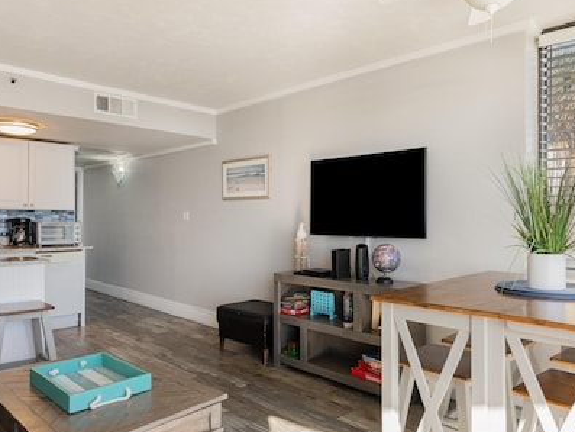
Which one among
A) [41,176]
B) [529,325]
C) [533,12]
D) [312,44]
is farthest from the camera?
[41,176]

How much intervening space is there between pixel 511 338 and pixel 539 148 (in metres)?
1.69

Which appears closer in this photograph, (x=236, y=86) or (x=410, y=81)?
(x=410, y=81)

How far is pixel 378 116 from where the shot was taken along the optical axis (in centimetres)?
354

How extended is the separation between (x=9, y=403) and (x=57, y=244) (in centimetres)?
400

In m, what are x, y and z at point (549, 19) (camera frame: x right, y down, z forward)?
(1.55, -1.16, 2.68)

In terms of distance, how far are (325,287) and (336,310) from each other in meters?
0.22

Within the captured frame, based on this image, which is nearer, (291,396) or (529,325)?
(529,325)

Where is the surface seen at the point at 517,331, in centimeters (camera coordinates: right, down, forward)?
(76, 38, 152)

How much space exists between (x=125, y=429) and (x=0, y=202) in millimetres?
4440

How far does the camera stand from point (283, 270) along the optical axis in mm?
4317

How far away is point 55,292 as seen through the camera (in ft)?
17.1

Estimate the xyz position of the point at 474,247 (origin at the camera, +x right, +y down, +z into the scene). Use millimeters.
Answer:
(1203, 199, 2975)

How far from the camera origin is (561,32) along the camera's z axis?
269 centimetres

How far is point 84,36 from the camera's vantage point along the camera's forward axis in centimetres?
305

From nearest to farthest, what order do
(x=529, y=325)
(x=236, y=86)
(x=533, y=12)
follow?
(x=529, y=325) < (x=533, y=12) < (x=236, y=86)

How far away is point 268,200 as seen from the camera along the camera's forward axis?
4.48 m

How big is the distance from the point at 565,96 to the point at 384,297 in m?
1.87

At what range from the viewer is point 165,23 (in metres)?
2.84

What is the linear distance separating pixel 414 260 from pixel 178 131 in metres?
2.74

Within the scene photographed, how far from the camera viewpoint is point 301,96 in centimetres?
415

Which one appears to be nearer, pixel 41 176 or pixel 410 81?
pixel 410 81

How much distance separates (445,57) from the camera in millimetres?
3128
